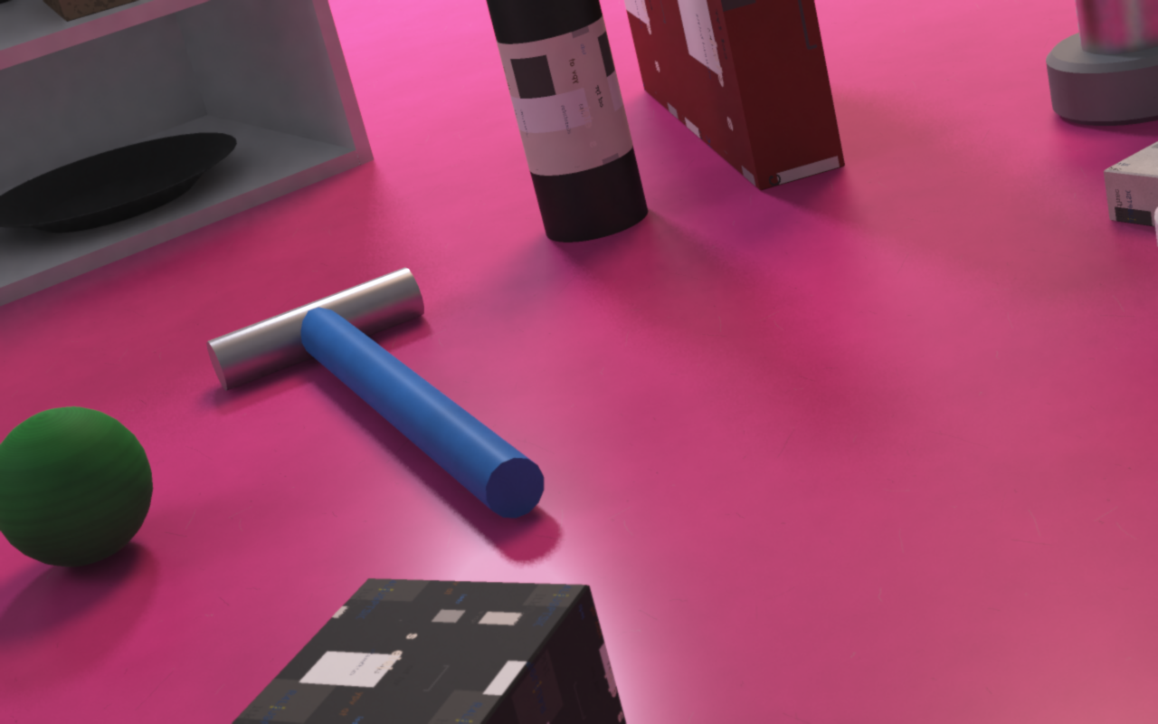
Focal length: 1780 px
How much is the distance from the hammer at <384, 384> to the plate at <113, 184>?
approximately 60.7 cm
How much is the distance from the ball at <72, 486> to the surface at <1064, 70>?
approximately 56.9 cm
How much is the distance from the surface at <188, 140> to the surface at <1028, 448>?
approximately 85.2 cm
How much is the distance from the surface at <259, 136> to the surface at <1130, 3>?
approximately 69.3 cm
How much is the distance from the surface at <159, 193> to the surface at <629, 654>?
approximately 72.4 cm
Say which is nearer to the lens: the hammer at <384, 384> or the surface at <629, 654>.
the surface at <629, 654>
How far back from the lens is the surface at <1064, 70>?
approximately 96.2 cm
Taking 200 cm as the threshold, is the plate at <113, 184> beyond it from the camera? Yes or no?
no
